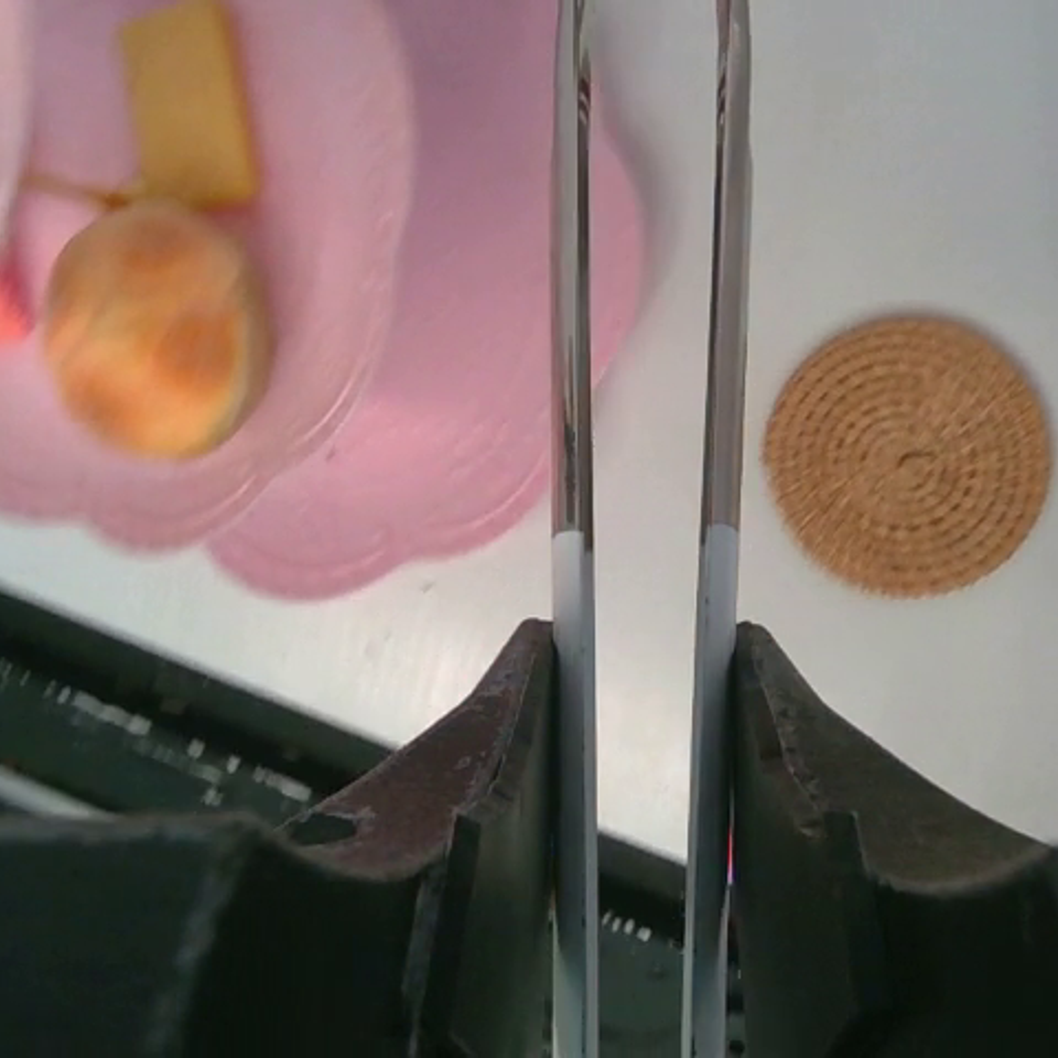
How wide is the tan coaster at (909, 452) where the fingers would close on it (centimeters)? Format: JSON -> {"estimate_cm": 9.9}
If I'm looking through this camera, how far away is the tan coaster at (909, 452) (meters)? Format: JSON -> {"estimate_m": 0.339}
